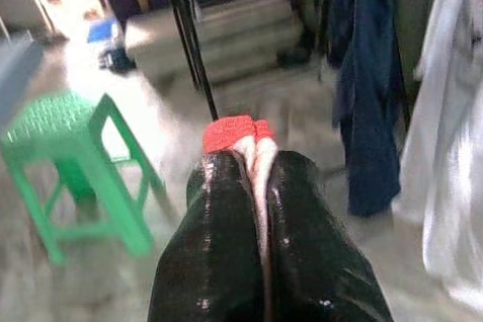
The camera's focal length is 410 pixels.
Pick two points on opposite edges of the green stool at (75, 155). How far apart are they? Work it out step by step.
Real span ~ 40.0 cm
Edge pixels: (48, 96), (112, 235)
Span in the image = sqrt((112 - 48)**2 + (235 - 96)**2) = 153 px
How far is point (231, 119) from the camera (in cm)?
10.2
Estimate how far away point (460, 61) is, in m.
0.677
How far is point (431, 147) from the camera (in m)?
0.824
